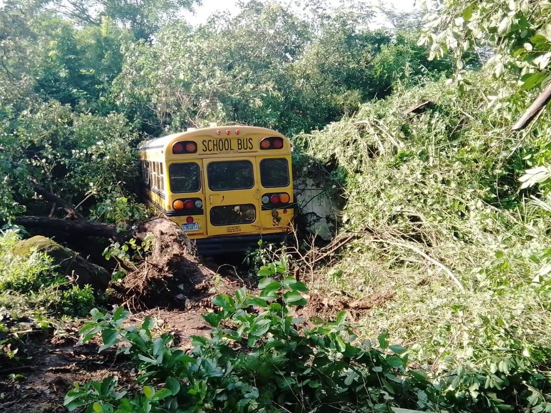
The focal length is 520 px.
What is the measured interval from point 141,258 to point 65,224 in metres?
1.95

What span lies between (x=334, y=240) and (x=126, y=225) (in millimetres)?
3084

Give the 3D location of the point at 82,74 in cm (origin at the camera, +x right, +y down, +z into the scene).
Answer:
(-646, -443, 1686)

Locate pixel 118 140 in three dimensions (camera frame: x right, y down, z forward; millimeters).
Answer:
(-3086, -1298, 9978)

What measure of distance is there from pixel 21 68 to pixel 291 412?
11456 mm

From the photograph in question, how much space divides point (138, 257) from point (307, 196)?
3429mm

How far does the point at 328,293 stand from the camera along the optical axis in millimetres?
5674

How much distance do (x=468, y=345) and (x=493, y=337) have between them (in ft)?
0.57

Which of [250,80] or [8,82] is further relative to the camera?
[250,80]

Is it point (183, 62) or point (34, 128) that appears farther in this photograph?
point (183, 62)

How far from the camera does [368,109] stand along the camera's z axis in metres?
9.02

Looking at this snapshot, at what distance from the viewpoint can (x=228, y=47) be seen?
13.2 meters

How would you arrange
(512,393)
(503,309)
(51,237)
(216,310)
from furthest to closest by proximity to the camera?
1. (51,237)
2. (216,310)
3. (503,309)
4. (512,393)

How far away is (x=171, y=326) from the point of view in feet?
16.2

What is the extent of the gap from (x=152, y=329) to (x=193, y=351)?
2005mm

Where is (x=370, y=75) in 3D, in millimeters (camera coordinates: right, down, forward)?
(2556, -3549, 14267)

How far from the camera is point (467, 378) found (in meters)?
3.14

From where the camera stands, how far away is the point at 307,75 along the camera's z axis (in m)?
13.4

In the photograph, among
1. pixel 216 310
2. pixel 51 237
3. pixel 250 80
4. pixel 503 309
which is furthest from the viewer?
pixel 250 80

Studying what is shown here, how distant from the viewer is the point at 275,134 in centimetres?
775

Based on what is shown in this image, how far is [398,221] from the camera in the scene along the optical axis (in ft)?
22.5

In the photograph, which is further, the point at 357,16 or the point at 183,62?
the point at 357,16

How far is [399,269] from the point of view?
5911 millimetres
